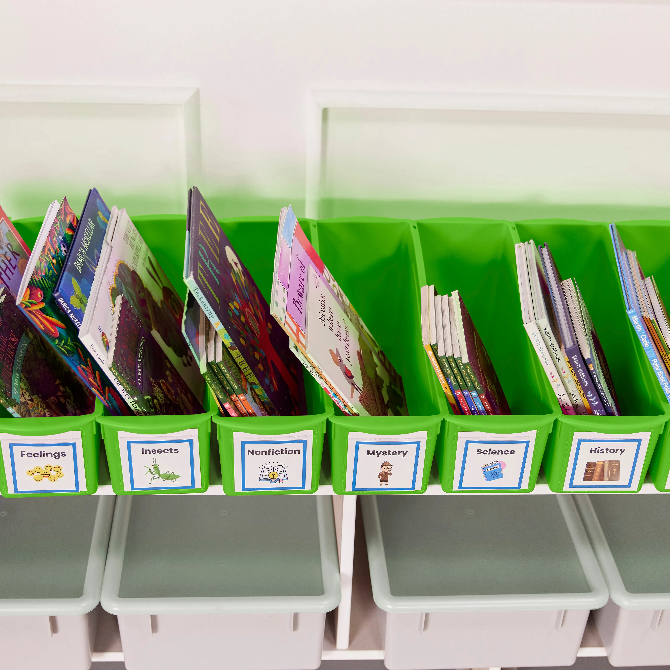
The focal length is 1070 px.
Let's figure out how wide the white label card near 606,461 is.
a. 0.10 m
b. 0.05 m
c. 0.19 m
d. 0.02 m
a.
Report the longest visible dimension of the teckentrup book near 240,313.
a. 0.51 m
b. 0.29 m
b.
